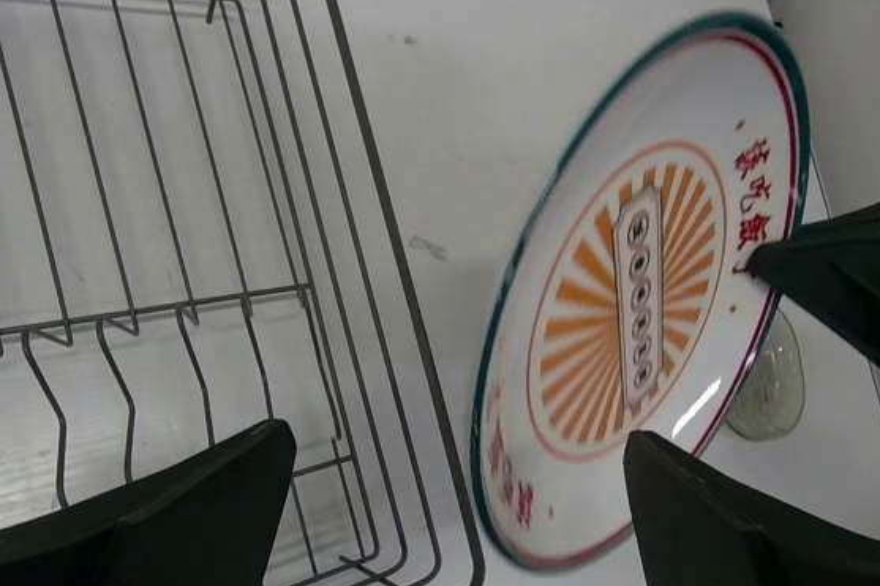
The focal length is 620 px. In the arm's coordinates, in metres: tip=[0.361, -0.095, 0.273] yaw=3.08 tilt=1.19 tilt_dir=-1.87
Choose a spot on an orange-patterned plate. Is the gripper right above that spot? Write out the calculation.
Orange-patterned plate: pixel (629, 319)
Where the gripper would land: (250, 484)
Offset right in the image ≈ 0.093 m
Offset up in the image ≈ 0.056 m
Image right, in the arm's axes = (cos(yaw), sin(yaw)) = (cos(3.08), sin(3.08)) = (-0.998, 0.062)
Image up, in the arm's axes = (-sin(yaw), cos(yaw)) = (-0.062, -0.998)
Move = offset right × image right + offset up × image up = 0.093 × (-0.998, 0.062) + 0.056 × (-0.062, -0.998) = (-0.096, -0.050) m
Goal = tip + move = (0.361, -0.095) + (-0.096, -0.050) = (0.265, -0.145) m
Length of the move = √((-0.096)² + (-0.050)²) = 0.108 m
Lined up (within 0.02 m)? 0.108 ≥ 0.02, so no
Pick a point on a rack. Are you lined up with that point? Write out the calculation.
Rack: pixel (190, 277)
Where the gripper would land: (250, 484)
Offset right in the image ≈ -0.047 m
Offset up in the image ≈ 0.121 m
Image right, in the arm's axes = (cos(yaw), sin(yaw)) = (cos(3.08), sin(3.08)) = (-0.998, 0.062)
Image up, in the arm's axes = (-sin(yaw), cos(yaw)) = (-0.062, -0.998)
Move = offset right × image right + offset up × image up = -0.047 × (-0.998, 0.062) + 0.121 × (-0.062, -0.998) = (0.039, -0.124) m
Goal = tip + move = (0.361, -0.095) + (0.039, -0.124) = (0.400, -0.219) m
Length of the move = √(0.039² + (-0.124)²) = 0.130 m
Lined up (within 0.02 m)? 0.130 ≥ 0.02, so no
